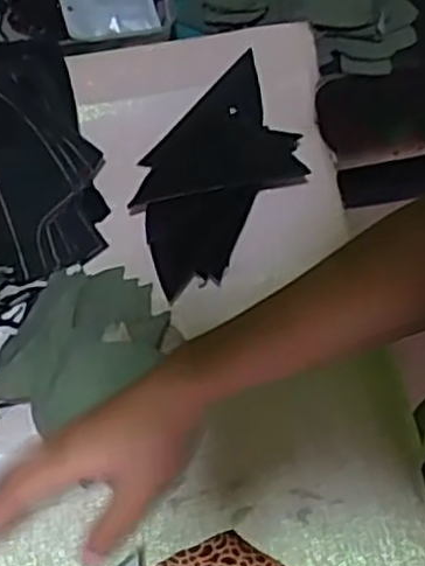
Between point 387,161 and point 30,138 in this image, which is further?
point 387,161

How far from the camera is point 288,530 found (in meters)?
0.543

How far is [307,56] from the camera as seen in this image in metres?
0.710

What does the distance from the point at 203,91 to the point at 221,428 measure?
0.299m

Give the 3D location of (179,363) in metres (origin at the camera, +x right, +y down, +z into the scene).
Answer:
(-0.019, 0.047, 0.455)

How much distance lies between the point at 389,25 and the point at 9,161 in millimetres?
468

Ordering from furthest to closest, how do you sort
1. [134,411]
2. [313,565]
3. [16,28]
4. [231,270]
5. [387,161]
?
[387,161] → [16,28] → [231,270] → [313,565] → [134,411]

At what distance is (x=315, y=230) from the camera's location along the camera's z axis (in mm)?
629

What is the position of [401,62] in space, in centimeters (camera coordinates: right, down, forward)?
(20.9, -24.4, 88.0)

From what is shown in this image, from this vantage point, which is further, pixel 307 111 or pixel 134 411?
pixel 307 111

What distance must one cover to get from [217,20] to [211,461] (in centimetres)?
53.0

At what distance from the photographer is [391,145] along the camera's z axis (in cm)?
129.7

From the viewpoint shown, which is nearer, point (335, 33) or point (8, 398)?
point (8, 398)

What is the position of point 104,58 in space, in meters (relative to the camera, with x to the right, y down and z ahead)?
(-0.095, -0.198, 0.703)

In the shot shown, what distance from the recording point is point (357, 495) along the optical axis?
553mm

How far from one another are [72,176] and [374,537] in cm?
35.4

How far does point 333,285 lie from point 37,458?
0.194 meters

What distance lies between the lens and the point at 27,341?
570 mm

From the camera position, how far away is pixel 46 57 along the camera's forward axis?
0.689m

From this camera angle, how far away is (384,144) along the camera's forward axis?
1.291 metres

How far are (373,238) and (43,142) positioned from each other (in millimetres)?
301

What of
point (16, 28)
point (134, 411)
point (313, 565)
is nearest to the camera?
point (134, 411)

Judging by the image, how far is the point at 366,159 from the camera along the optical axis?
1.314 metres
